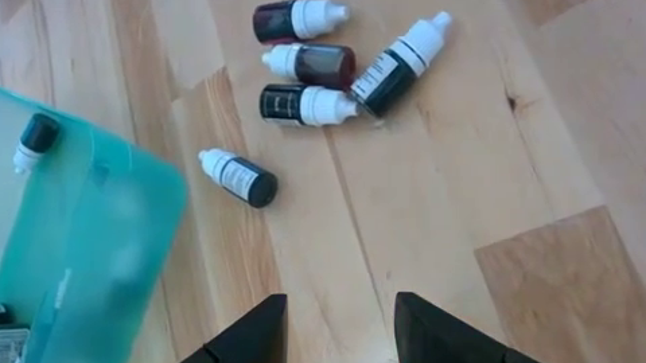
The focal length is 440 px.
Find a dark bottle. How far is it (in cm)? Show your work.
Position in the image: (318, 65)
Edge pixels: (307, 84), (310, 45)
Size in the image = √((310 - 307)² + (84 - 45)²) = 39 px
Real size ≈ 1.7 cm
Distance from the camera = focal length · real size / size in the image = 440 · 1.7 / 39 = 19.2 cm
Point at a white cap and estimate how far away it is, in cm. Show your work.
Position in the image: (318, 14)
Edge pixels: (291, 18), (347, 18)
Size in the image = 347 - 291 = 56 px
Real size ≈ 2.7 cm
Distance from the camera = focal length · real size / size in the image = 440 · 2.7 / 56 = 21.2 cm
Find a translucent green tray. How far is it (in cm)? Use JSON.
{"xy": [46, 241], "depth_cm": 31.5}
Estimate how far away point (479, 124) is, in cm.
17.5
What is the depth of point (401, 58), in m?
0.18
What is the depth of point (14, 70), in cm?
37.2
